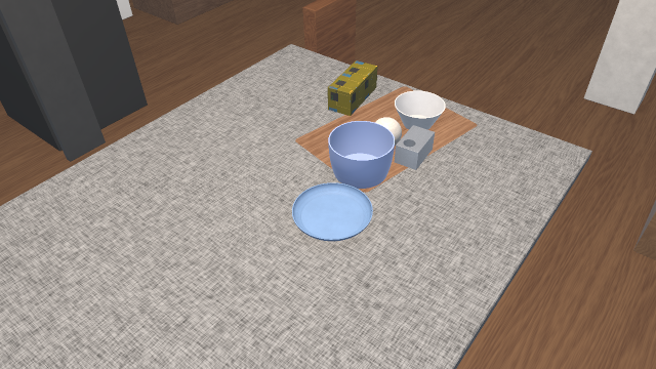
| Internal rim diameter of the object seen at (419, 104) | 11.9 centimeters |
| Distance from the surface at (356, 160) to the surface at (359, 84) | 33.2 centimeters |
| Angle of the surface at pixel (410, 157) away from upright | 0 degrees |
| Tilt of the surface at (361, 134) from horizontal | 85 degrees |
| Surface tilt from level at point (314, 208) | 0 degrees |
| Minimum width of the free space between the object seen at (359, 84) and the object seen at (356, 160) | 14.9 centimeters |
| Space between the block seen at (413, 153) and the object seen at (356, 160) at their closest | 1.4 centimeters |
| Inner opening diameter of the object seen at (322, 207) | 15.9 centimeters |
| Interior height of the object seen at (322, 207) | 1.7 centimeters |
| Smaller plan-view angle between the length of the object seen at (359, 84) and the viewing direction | 30 degrees |
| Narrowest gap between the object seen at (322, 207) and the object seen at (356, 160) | 1.0 centimeters |
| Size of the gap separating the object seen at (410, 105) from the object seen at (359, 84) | 10.3 centimeters |
